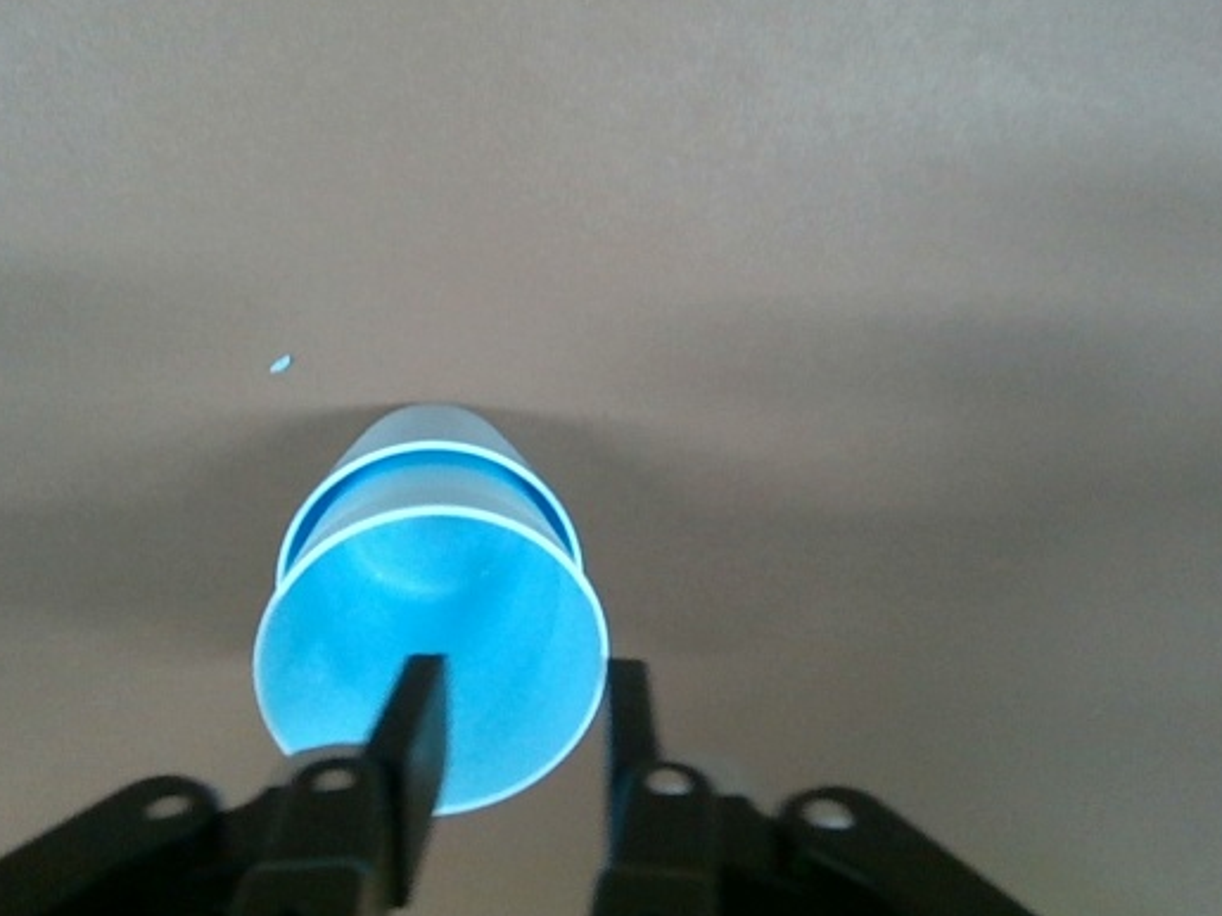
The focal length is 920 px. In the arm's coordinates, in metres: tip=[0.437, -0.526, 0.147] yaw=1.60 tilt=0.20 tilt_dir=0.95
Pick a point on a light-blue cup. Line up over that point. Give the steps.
Light-blue cup: pixel (428, 546)
Spot straight below the gripper: (483, 517)
Error right in the image ~ -0.018 m
Error up in the image ~ -0.008 m
Image right, in the arm's axes = (cos(yaw), sin(yaw)) = (cos(1.60), sin(1.60)) = (-0.029, 1.000)
Image up, in the arm's axes = (-sin(yaw), cos(yaw)) = (-1.000, -0.029)
Move = error right * image right + error up * image up = -0.018 * (-0.029, 1.000) + (-0.008) * (-1.000, -0.029) = (0.009, -0.018) m
Goal = tip + move = (0.437, -0.526) + (0.009, -0.018) = (0.446, -0.544) m
Distance to move = sqrt(0.009**2 + (-0.018)**2) = 0.02012 m
Lined up to begin with (within 0.02 m)? 0.02012 >= 0.02, so no
